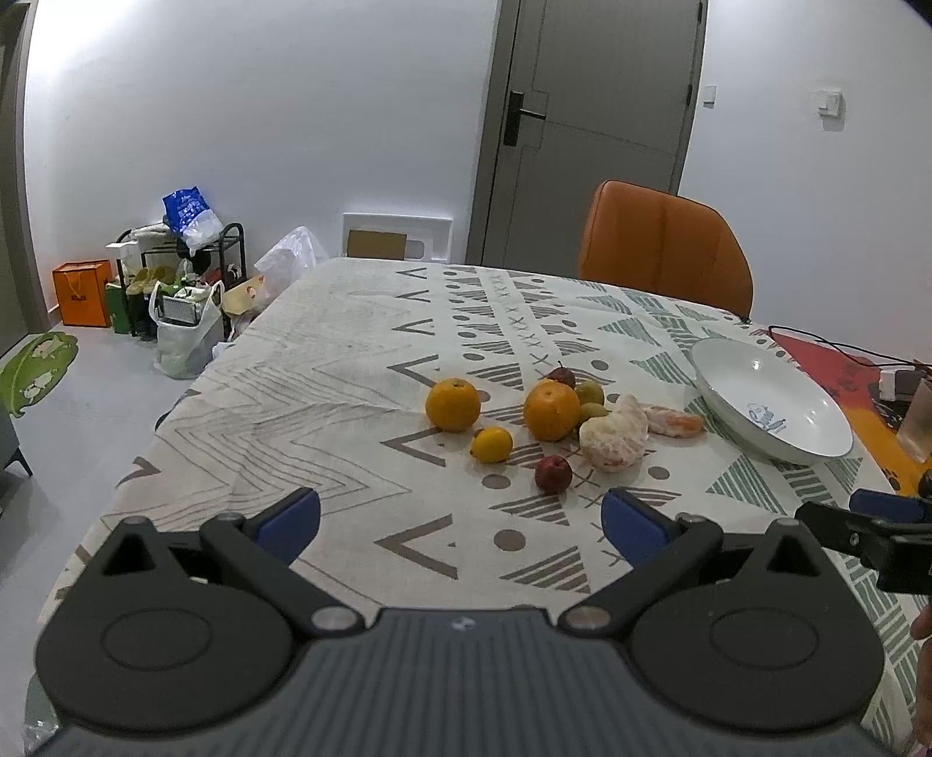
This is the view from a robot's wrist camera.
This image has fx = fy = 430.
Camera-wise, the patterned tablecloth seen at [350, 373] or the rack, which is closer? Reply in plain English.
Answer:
From the camera's viewpoint, the closer of the patterned tablecloth and the rack is the patterned tablecloth.
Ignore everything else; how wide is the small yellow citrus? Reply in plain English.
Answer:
The breadth of the small yellow citrus is about 29 millimetres.
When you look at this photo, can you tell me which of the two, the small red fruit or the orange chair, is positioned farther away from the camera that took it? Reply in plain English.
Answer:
Of the pair the small red fruit and the orange chair, the one farther out is the orange chair.
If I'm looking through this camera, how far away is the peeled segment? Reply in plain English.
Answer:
Looking through the camera, the peeled segment is about 333 millimetres away.
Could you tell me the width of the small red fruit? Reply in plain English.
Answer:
For the small red fruit, the width is 26 millimetres.
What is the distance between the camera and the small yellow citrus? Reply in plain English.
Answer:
The small yellow citrus is at a depth of 287 millimetres.
